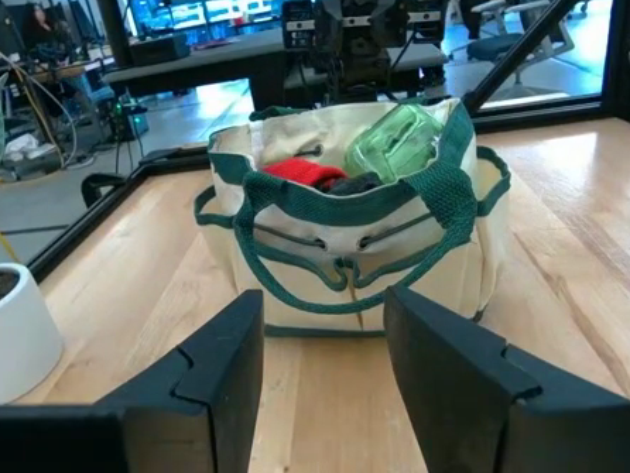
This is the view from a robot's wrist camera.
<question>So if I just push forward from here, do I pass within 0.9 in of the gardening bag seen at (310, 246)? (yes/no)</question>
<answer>No</answer>
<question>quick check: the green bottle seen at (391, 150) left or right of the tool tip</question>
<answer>Right</answer>
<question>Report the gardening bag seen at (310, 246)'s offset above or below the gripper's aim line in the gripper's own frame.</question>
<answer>Down by 4.5 cm</answer>
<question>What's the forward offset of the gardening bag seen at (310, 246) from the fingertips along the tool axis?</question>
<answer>About 14.1 cm</answer>
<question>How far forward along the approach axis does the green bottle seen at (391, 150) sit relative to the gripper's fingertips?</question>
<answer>About 20.0 cm</answer>
